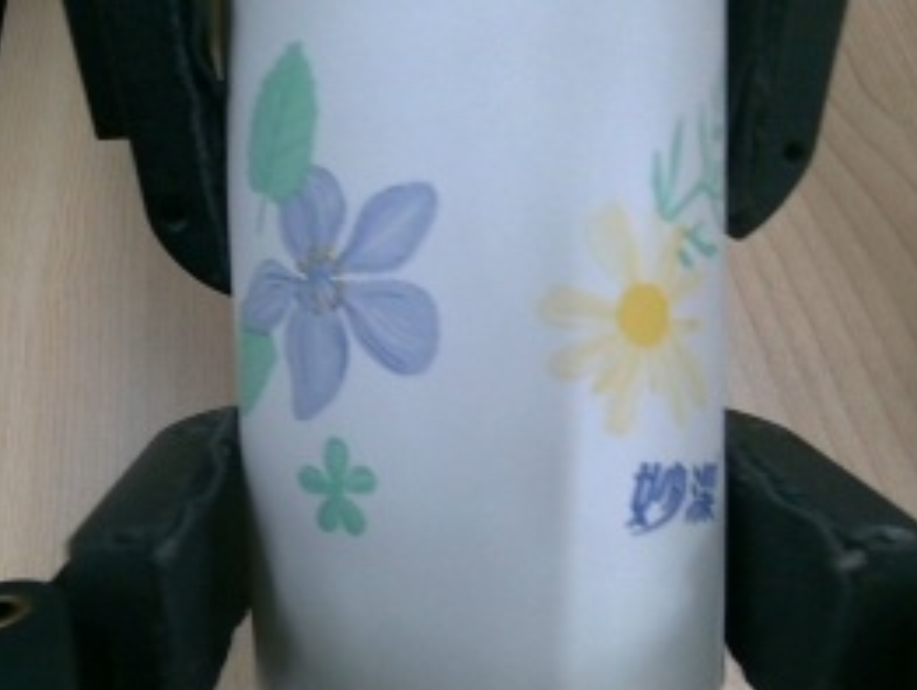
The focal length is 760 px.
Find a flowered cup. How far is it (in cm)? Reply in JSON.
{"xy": [481, 138], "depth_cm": 6.1}
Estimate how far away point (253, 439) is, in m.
0.075
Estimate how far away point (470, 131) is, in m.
0.061
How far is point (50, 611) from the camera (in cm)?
6.1
